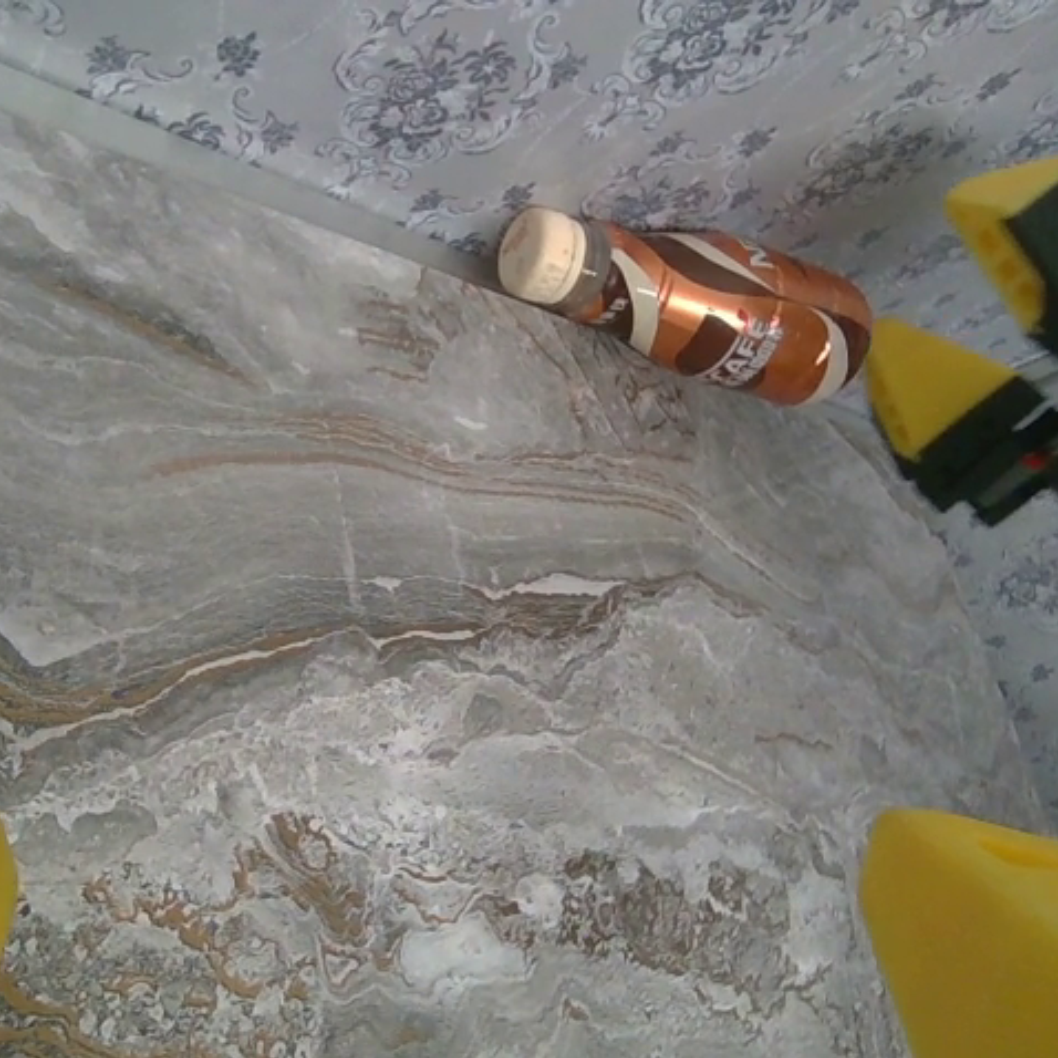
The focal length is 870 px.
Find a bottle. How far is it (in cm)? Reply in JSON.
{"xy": [718, 308], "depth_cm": 33.0}
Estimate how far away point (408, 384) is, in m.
0.254
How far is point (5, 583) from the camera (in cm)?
15.5
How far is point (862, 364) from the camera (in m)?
0.376
